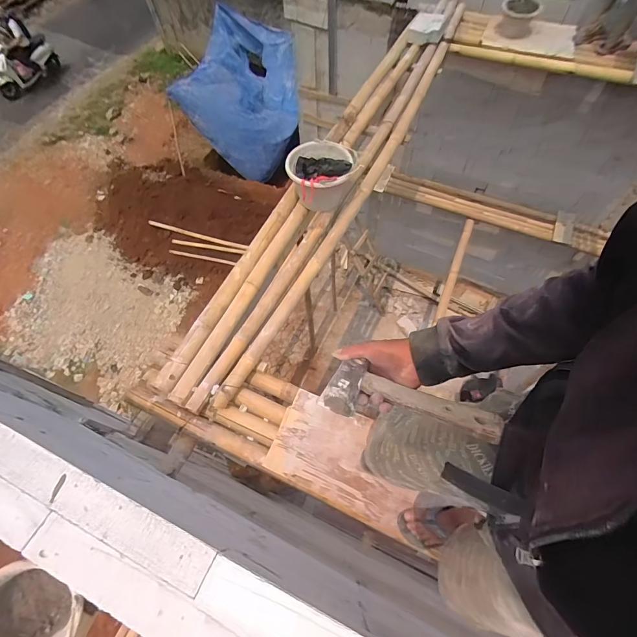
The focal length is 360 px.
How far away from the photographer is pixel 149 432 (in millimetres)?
1874

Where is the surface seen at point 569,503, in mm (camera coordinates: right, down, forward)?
(147, 108, 211)

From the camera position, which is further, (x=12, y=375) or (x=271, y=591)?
(x=12, y=375)

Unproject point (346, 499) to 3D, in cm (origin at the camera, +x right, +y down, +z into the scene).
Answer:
(8.8, 58.0, 115.9)

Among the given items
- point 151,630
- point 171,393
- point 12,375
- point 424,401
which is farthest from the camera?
point 12,375

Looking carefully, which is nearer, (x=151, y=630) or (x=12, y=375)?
(x=151, y=630)

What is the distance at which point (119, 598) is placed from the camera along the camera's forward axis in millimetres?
593

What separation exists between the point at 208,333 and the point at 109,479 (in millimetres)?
703

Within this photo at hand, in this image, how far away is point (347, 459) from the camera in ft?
3.997

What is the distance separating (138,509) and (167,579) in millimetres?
126

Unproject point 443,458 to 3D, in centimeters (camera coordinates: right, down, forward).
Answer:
(20.4, 22.8, 59.0)

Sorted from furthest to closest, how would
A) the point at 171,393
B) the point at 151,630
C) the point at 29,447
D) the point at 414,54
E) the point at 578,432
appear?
the point at 414,54, the point at 171,393, the point at 29,447, the point at 151,630, the point at 578,432

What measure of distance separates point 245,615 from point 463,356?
0.549m

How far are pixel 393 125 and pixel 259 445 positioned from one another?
180.9 centimetres

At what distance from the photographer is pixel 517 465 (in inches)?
16.86

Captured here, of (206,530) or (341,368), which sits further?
(206,530)

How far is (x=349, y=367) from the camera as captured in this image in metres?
0.530

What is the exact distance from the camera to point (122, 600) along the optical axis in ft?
1.944

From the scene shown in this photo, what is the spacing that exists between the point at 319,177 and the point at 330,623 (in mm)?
1373

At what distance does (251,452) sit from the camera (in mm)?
1246

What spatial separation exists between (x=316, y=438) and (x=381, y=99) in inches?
75.15

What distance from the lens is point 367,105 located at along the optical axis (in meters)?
2.081

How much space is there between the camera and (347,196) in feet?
5.547
